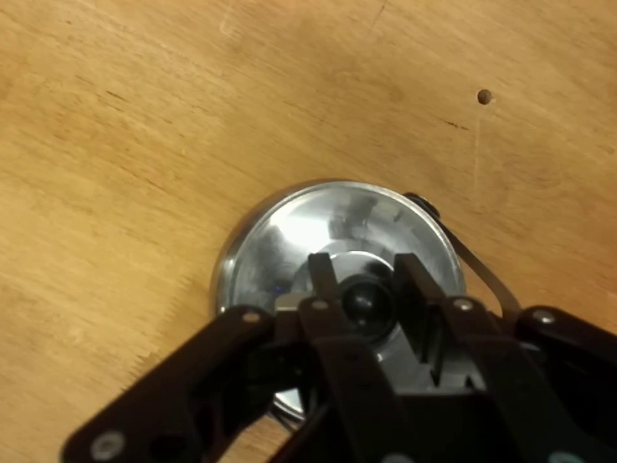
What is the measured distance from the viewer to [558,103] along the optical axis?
0.984ft

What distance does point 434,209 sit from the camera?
280 mm

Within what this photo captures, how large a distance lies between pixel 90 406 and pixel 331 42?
9.60 inches

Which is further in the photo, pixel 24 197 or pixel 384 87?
pixel 384 87

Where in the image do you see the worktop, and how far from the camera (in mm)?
(62, 193), 248 mm

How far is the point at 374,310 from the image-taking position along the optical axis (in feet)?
0.554

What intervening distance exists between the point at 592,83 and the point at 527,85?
43mm

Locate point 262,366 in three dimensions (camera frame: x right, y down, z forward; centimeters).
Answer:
(-1.2, 3.4, 11.7)

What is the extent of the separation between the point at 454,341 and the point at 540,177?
0.214 m

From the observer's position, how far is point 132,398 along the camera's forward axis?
89mm

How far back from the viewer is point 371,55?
0.282 metres

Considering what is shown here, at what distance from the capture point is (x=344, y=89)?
0.278 meters

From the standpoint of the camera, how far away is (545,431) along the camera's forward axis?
76 mm

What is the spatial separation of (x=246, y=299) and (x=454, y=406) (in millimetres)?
104

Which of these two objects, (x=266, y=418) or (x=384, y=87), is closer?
(x=266, y=418)

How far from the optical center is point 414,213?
191 mm

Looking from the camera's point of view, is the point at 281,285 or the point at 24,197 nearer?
the point at 281,285

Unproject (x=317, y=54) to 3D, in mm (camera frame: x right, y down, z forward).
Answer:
(5, -103, 277)
